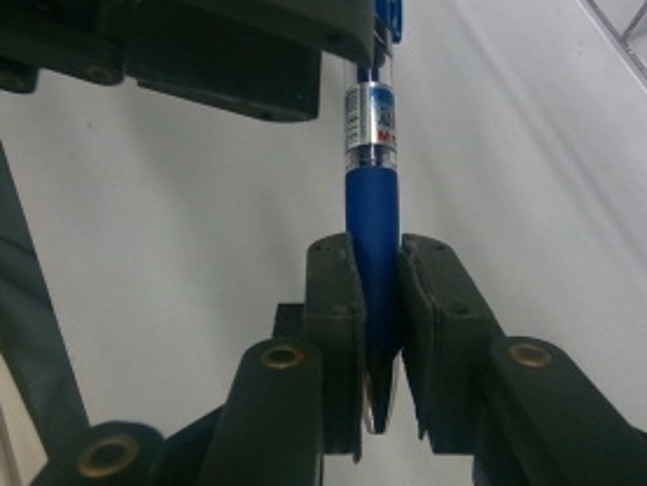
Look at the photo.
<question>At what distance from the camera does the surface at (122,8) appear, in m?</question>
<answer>It's roughly 0.115 meters from the lens.</answer>
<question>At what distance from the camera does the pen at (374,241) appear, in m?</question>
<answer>It's roughly 0.093 meters from the lens.</answer>
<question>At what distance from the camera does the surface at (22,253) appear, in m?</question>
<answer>It's roughly 0.251 meters from the lens.</answer>
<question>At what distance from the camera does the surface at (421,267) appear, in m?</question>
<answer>It's roughly 0.088 meters from the lens.</answer>
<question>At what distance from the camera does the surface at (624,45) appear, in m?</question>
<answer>It's roughly 0.181 meters from the lens.</answer>
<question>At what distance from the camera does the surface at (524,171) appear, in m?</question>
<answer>It's roughly 0.178 meters from the lens.</answer>
